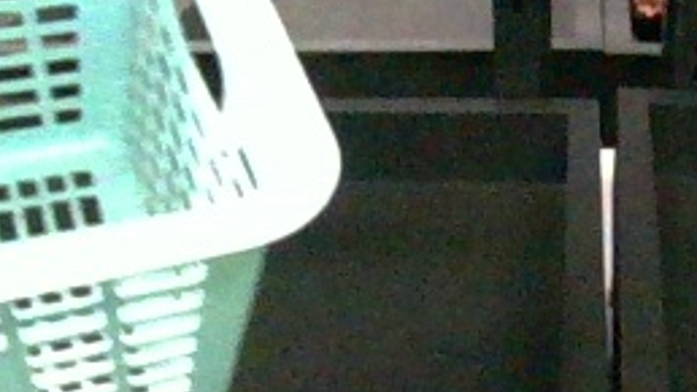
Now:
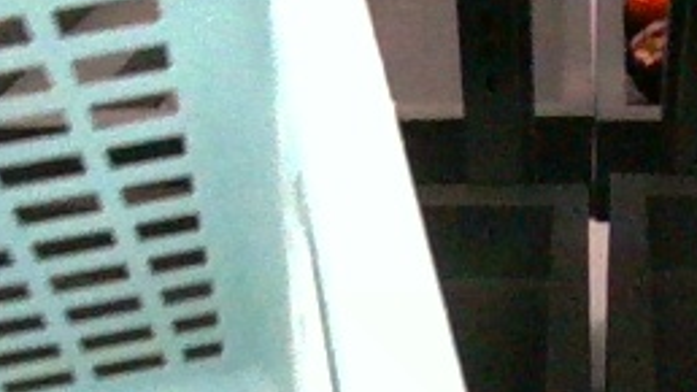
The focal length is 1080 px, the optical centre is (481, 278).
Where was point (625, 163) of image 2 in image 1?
[631, 82]
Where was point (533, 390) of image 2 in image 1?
[554, 256]
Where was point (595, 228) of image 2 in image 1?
[604, 147]
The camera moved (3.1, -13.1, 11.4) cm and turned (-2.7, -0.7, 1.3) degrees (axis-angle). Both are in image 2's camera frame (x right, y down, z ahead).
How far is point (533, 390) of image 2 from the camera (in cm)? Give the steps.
Match in image 1: (554, 256)
Lens distortion: small
Without the rotation = (554, 256) rotated by (2.7, 0.7, -1.3) degrees = (566, 203)
Parallax in y = 203 - 390 = -187 px
Pixels from centre = 203 - 278 = -75 px
Depth = (focal length * move down - pixels from centre * move ahead) / parallax = (1080 * (-13.1) - (-75) * 11.4) / (-187) = (-14148 - (-855)) / (-187) = -13293 / (-187) = 71.1 cm
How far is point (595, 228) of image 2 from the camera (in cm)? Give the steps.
Match in image 1: (604, 147)
Lens distortion: small
Without the rotation = (604, 147) rotated by (2.7, 0.7, -1.3) degrees = (615, 92)
Parallax in y = 92 - 228 = -136 px
Pixels from centre = 92 - 278 = -186 px
Depth = (focal length * move down - pixels from centre * move ahead) / parallax = (1080 * (-13.1) - (-186) * 11.4) / (-136) = (-14148 - (-2120.4)) / (-136) = -12027.6 / (-136) = 88.4 cm
